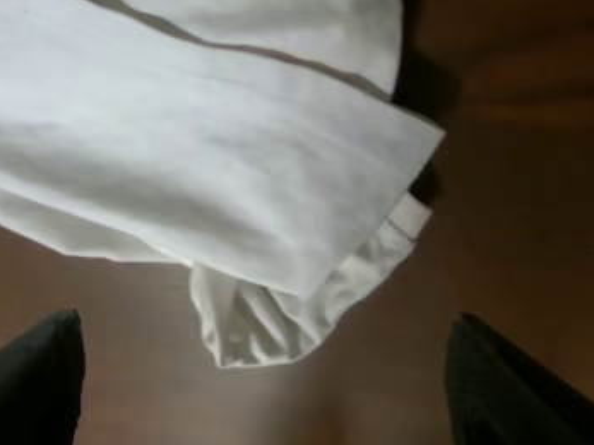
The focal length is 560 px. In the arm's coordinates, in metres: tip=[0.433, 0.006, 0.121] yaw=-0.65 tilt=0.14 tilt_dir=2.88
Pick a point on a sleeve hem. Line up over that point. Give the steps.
Sleeve hem: pixel (250, 67)
Where the gripper would land: (309, 95)
Error right in the picture ≈ -0.021 m
Error up in the picture ≈ 0.010 m
Picture right, in the arm's axes = (cos(yaw), sin(yaw)) = (cos(-0.65), sin(-0.65)) = (0.796, -0.605)
Picture up, in the arm's axes = (-sin(yaw), cos(yaw)) = (0.605, 0.796)
Move = error right · picture right + error up · picture up = -0.021 · (0.796, -0.605) + 0.010 · (0.605, 0.796) = (-0.011, 0.021) m
New position = tip + move = (0.433, 0.006) + (-0.011, 0.021) = (0.422, 0.027) m
Distance to move = √((-0.011)² + 0.021²) = 0.024 m
Lined up already (within 0.02 m)? 0.024 ≥ 0.02, so no
